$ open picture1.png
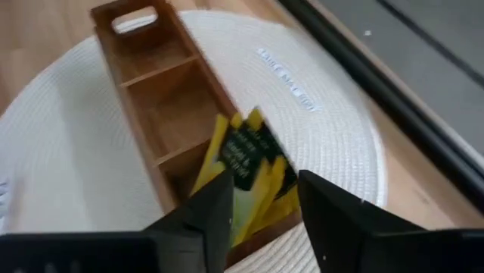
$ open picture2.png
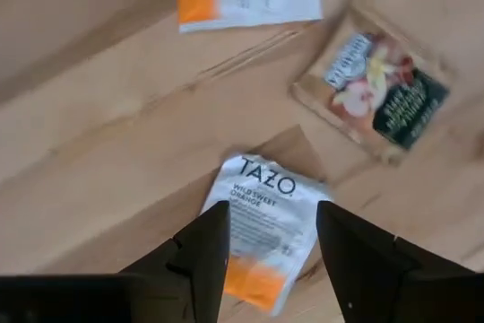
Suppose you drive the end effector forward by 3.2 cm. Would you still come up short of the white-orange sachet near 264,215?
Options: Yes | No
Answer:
Yes
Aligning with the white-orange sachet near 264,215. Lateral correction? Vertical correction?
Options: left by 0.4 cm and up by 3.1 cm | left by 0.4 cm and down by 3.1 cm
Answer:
left by 0.4 cm and down by 3.1 cm
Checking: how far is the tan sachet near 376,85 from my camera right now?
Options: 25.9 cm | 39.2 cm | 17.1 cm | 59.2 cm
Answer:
17.1 cm
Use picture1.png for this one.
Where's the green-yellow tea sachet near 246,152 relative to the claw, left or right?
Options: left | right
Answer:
left
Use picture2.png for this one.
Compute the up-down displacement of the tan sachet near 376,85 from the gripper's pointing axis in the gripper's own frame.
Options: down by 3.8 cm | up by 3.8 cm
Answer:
up by 3.8 cm
